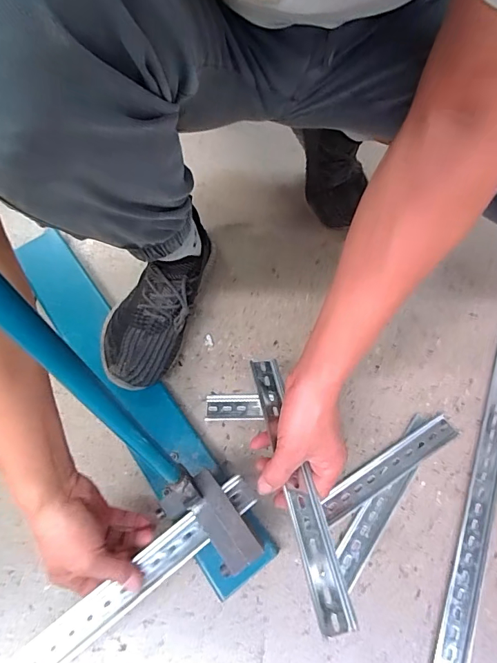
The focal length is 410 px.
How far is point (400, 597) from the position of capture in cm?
47.7

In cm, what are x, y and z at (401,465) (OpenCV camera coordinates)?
(19.7, 17.3, 52.8)

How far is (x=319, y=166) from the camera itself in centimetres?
64.3

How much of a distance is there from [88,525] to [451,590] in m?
0.41

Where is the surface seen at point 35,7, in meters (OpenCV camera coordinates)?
(-0.081, -0.123, 0.156)

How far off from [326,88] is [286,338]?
0.32 meters

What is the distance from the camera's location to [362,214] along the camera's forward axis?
363 millimetres

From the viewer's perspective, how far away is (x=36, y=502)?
1.204ft

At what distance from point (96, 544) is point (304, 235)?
53.8 cm

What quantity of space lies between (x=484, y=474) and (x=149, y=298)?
19.47 inches

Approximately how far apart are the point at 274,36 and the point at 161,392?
428 millimetres

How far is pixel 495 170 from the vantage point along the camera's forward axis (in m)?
0.30

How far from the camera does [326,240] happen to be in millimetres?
694

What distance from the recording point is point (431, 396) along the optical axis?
57.0cm

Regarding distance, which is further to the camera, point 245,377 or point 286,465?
point 245,377

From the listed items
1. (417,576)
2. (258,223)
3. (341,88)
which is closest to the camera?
(341,88)

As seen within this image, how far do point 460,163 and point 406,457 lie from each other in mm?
372

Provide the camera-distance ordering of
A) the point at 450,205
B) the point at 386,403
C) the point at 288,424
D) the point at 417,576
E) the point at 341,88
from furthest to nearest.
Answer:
1. the point at 386,403
2. the point at 417,576
3. the point at 341,88
4. the point at 288,424
5. the point at 450,205

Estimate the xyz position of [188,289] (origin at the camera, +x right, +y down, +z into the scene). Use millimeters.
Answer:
(-83, -57, 564)

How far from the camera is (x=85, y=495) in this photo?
1.317ft

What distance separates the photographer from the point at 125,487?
21.08 inches

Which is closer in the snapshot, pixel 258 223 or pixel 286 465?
pixel 286 465
